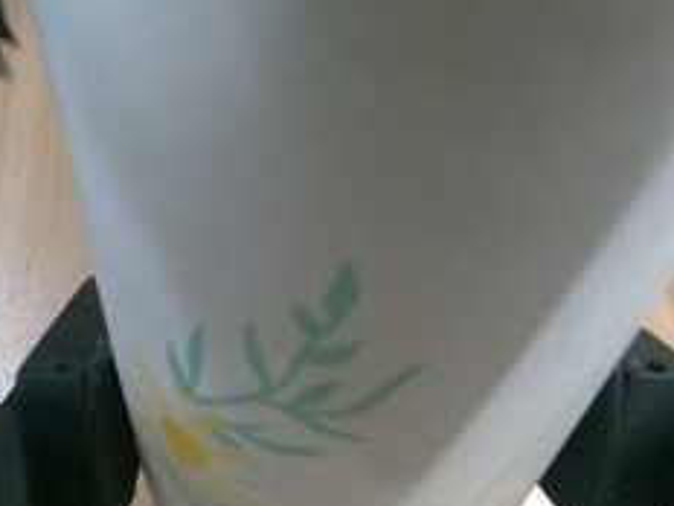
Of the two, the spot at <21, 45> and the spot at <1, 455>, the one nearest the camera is the spot at <1, 455>.
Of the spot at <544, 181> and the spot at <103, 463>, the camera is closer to the spot at <544, 181>.
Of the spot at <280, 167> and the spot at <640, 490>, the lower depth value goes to the spot at <280, 167>.
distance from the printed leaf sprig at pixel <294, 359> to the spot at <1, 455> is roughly 3.1 cm
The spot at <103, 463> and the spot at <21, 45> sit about 21.1 cm from each other.
